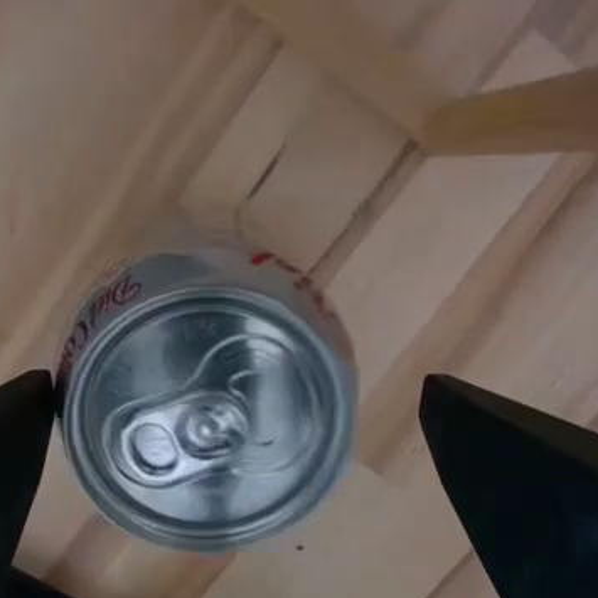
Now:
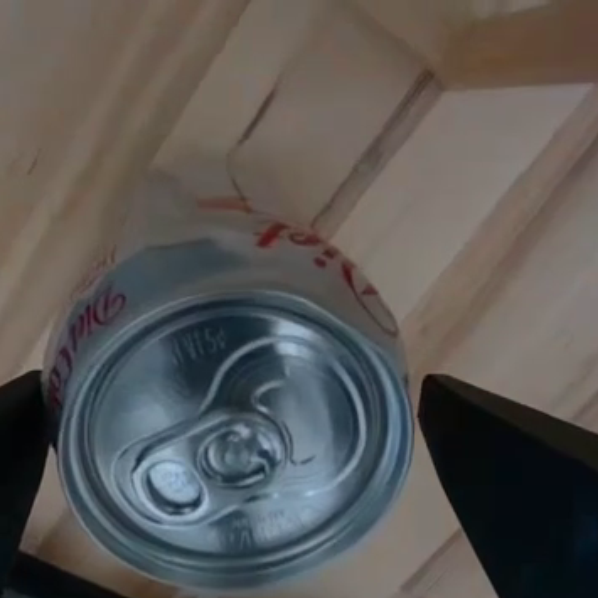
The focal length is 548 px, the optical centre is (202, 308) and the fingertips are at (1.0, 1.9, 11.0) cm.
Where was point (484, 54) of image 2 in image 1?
[459, 128]
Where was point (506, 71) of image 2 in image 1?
[477, 142]
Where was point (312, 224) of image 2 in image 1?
[311, 270]
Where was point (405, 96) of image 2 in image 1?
[393, 162]
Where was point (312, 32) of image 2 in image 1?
[311, 108]
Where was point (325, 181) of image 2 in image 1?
[324, 233]
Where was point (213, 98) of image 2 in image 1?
[225, 160]
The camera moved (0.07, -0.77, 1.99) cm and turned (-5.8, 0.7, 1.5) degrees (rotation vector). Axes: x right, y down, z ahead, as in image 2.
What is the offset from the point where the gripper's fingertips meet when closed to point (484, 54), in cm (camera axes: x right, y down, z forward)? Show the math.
Same point in image 1: (459, 128)
Lens distortion: small
Without the rotation = (459, 128) rotated by (5.8, -0.7, -1.5) degrees = (455, 59)
Shift in x = 455 − 484 = -29 px
Pixels from centre = 455 − 202 = 253 px
Depth = (focal length × move right − pixels from centre × move ahead) ÷ shift = (548 × 0.07 − 253 × 1.99) ÷ (-29) = (38.36 − 503.47) ÷ (-29) = -465.11 ÷ (-29) = 16.0 cm
Right of the camera = (x − centre x) × depth ÷ focal length = (484 − 202) × 16.0 ÷ 548 = 8.2 cm
Down from the camera = (y − centre y) × depth ÷ focal length = (54 − 308) × 16.0 ÷ 548 = -7.4 cm
Offset = (right, down, depth) − fingertips = (8.2, -7.4, 16.0) − (1.0, 1.9, 11.0) = (7.2, -9.3, 5.0) cm
Between the fingers? no
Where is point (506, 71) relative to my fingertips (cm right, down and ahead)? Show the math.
Same point in image 1: (477, 142)
Lens distortion: small
Without the rotation = (477, 142) rotated by (5.8, -0.7, -1.5) degrees = (473, 73)
Shift in x = 473 − 506 = -33 px
Pixels from centre = 473 − 202 = 271 px
Depth = (focal length × move right − pixels from centre × move ahead) ÷ shift = (548 × 0.07 − 271 × 1.99) ÷ (-33) = (38.36 − 539.29) ÷ (-33) = -500.93 ÷ (-33) = 15.2 cm
Right of the camera = (x − centre x) × depth ÷ focal length = (506 − 202) × 15.2 ÷ 548 = 8.4 cm
Down from the camera = (y − centre y) × depth ÷ focal length = (71 − 308) × 15.2 ÷ 548 = -6.6 cm
Offset = (right, down, depth) − fingertips = (8.4, -6.6, 15.2) − (1.0, 1.9, 11.0) = (7.4, -8.5, 4.2) cm
Between the fingers? no
